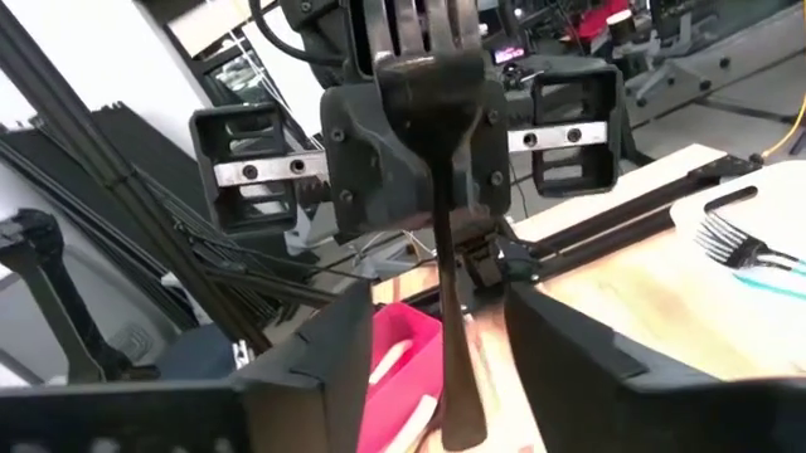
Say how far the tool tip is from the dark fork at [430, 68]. My estimate: 0.063 metres.
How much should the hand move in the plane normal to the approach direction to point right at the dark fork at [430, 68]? It's 0.005 metres to the left and 0.057 metres up in the gripper's frame.
